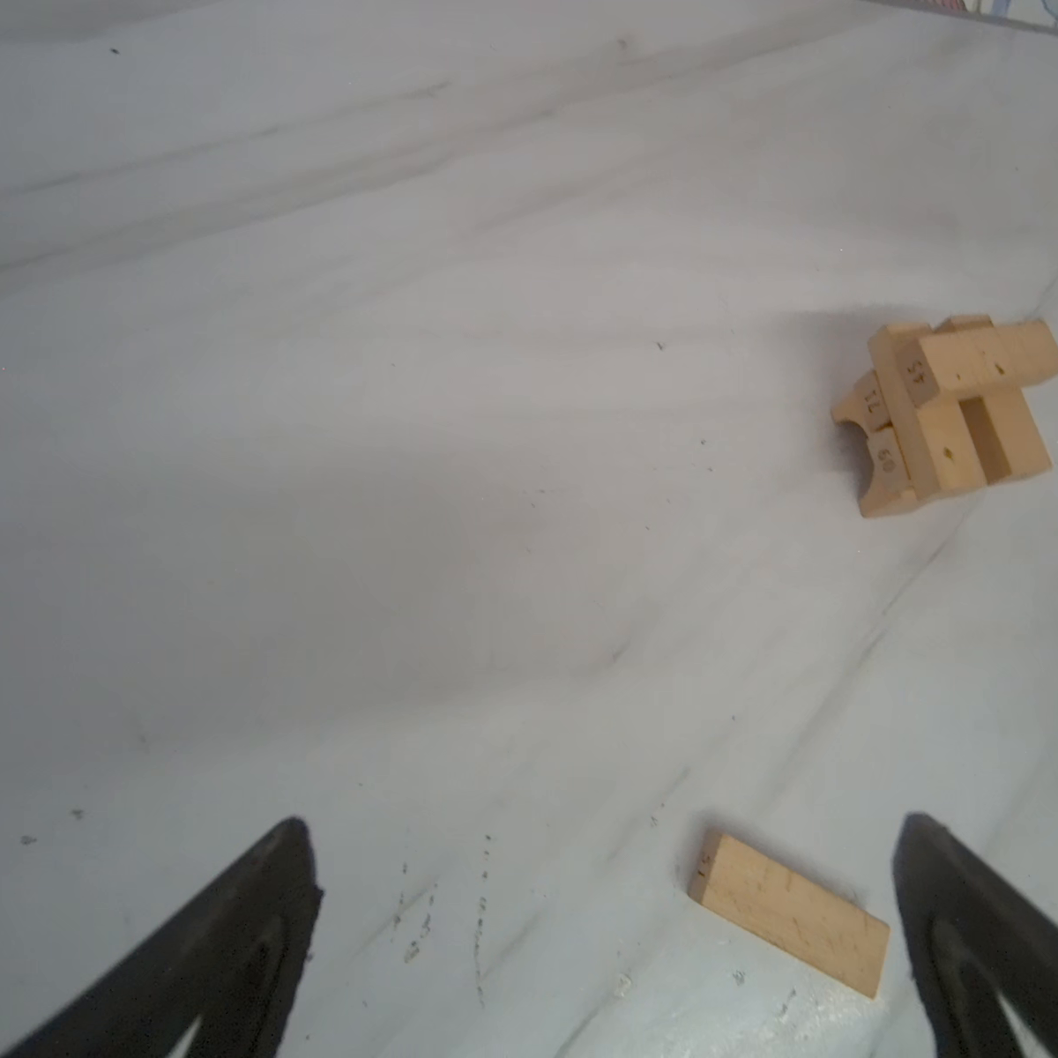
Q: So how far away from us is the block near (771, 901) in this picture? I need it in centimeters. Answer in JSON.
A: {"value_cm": 22.2}
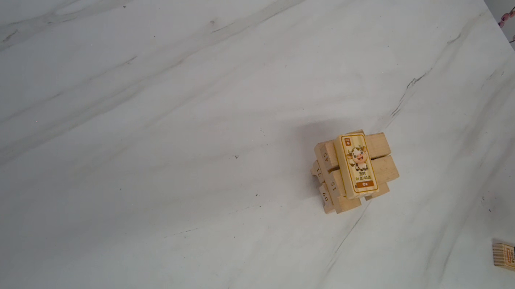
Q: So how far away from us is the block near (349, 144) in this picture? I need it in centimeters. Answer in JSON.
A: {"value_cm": 24.6}
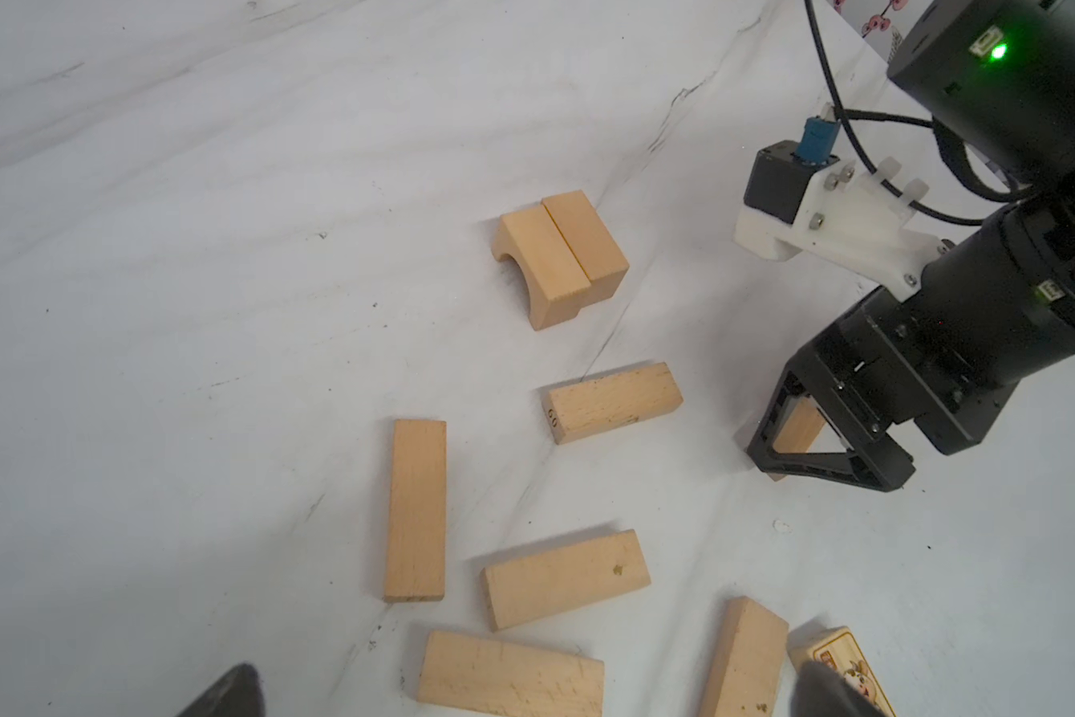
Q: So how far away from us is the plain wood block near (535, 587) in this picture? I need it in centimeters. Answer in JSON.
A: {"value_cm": 23.9}
